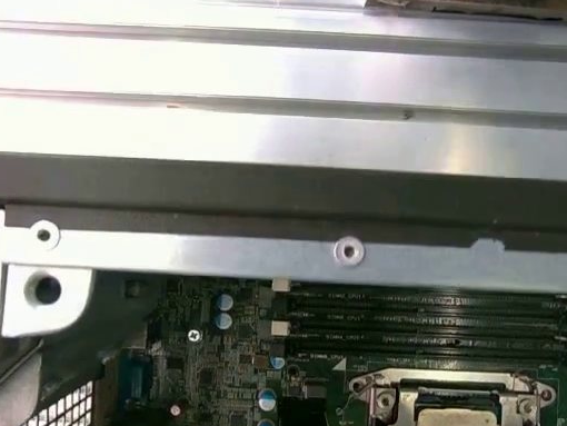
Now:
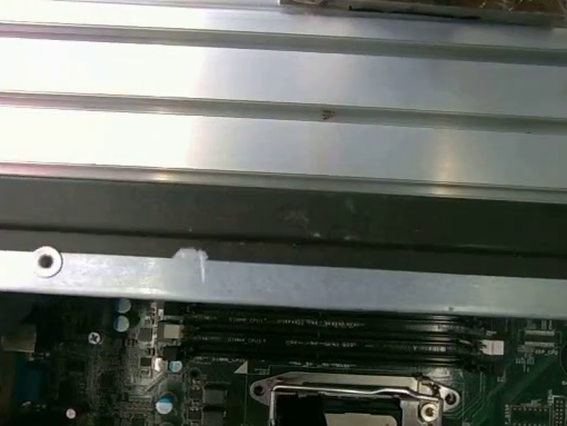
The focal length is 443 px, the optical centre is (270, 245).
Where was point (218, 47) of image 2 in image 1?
[303, 47]
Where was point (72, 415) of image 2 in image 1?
[177, 412]
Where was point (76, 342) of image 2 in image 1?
[174, 339]
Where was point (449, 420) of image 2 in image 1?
[546, 416]
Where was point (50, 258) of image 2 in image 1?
[352, 248]
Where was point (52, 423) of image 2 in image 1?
[157, 419]
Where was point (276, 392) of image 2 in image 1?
[374, 388]
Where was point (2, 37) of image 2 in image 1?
[90, 37]
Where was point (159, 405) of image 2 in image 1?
[262, 401]
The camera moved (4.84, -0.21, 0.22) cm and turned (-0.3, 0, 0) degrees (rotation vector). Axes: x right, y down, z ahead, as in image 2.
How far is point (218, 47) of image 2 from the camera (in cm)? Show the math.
Match in image 1: (303, 47)
Lens distortion: small
Without the rotation = (303, 47) rotated by (0.3, 0, 0) degrees = (303, 44)
Parallax in x = 303 - 218 = 85 px
Pixels from centre = 303 - 270 = 33 px
Depth = (focal length × move right - pixels from centre × move ahead) / parallax = (443 × 4.84 - 33 × 0.22) / 85 = (2144.12 - 7.26) / 85 = 2136.86 / 85 = 25.1 cm
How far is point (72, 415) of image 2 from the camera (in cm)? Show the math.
Match in image 1: (177, 412)
Lens distortion: small
Without the rotation = (177, 412) rotated by (0.3, 0, 0) degrees = (177, 409)
Parallax in x = 177 - 72 = 105 px
Pixels from centre = 177 - 270 = -93 px
Depth = (focal length × move right - pixels from centre × move ahead) / parallax = (443 × 4.84 - (-93) × 0.22) / 105 = (2144.12 - (-20.46)) / 105 = 2164.58 / 105 = 20.6 cm
